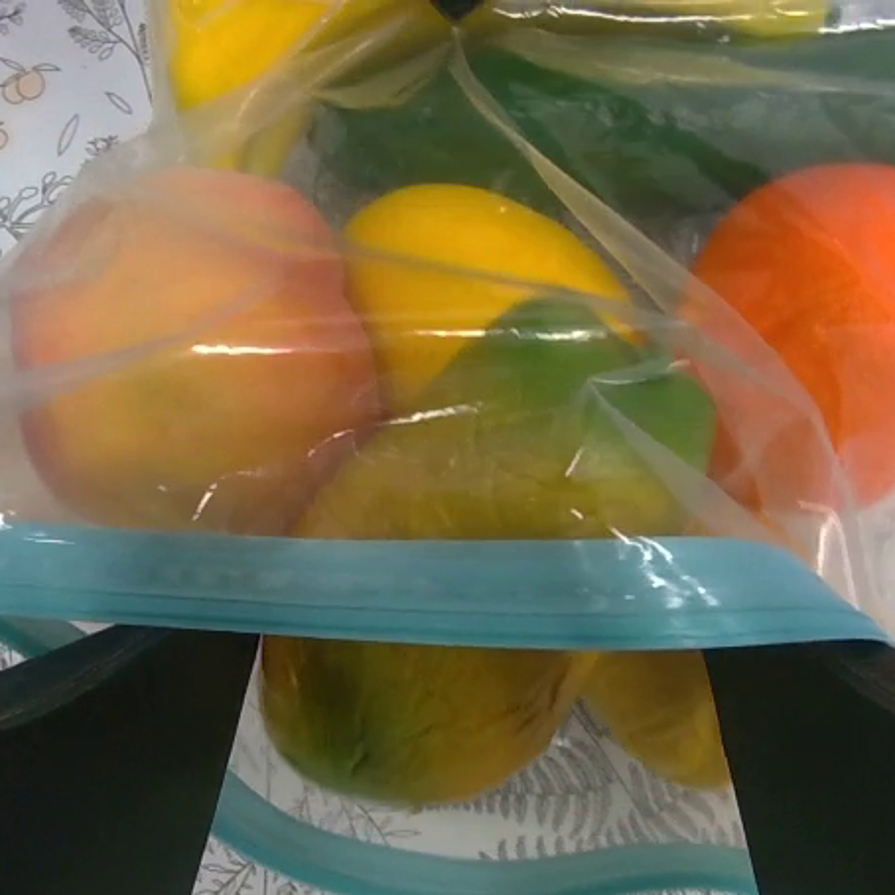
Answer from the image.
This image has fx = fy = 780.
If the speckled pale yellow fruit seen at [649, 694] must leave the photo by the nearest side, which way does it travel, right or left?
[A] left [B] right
B
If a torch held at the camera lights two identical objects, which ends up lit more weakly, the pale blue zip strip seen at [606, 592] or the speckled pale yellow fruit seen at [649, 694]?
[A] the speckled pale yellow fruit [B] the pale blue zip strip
A
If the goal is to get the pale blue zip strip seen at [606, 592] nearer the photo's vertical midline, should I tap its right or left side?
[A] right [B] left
A
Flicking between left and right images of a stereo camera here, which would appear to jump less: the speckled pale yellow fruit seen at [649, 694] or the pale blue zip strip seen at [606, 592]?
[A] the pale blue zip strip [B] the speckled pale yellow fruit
B
